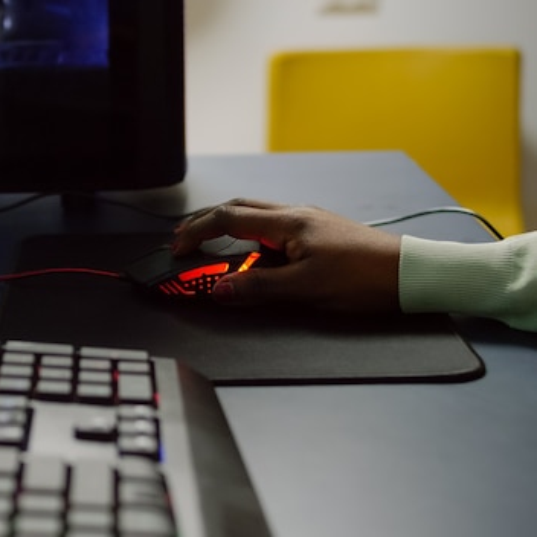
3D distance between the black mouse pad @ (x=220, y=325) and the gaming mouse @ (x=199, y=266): 6.1cm
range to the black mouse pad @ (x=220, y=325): 113.7cm
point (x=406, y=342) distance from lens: 110.0cm
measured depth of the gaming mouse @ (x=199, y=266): 117.7cm
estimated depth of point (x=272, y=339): 111.2cm
